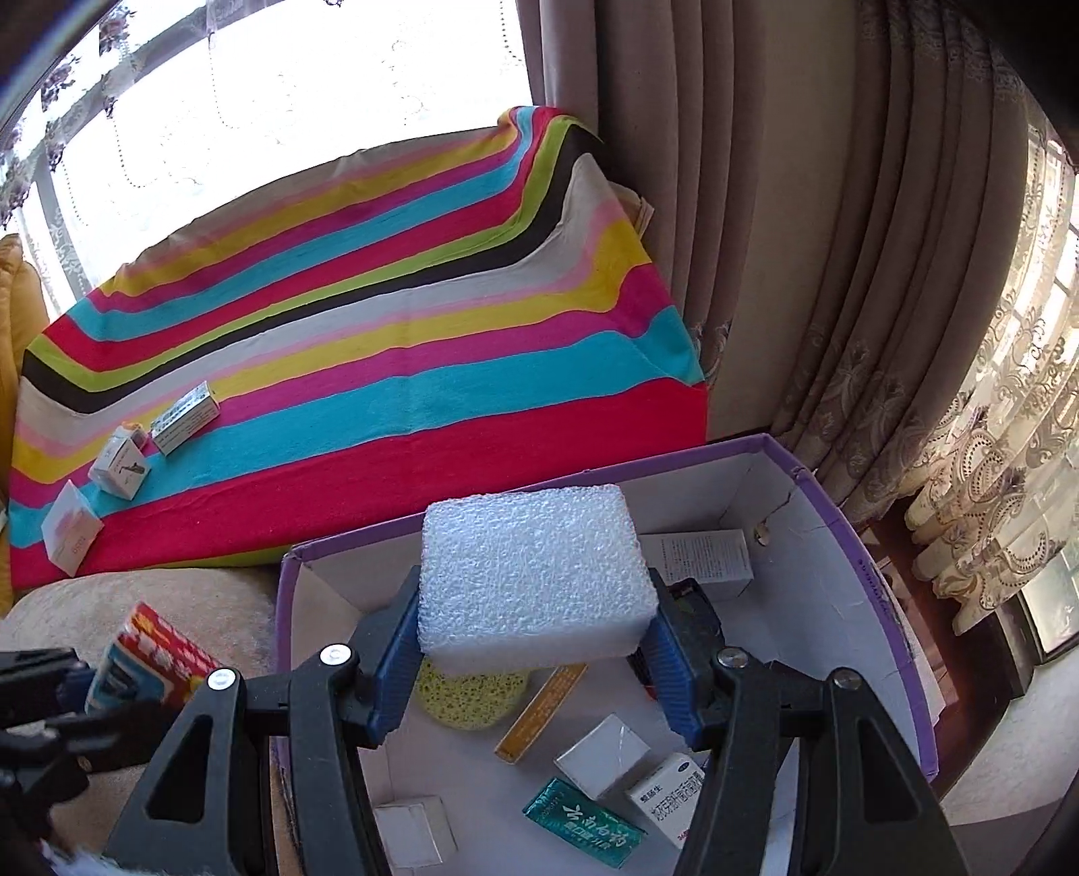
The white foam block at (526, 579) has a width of 0.06 m.
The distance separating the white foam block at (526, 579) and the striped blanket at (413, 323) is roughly 0.31 m.
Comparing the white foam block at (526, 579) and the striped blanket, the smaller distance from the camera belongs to the white foam block.
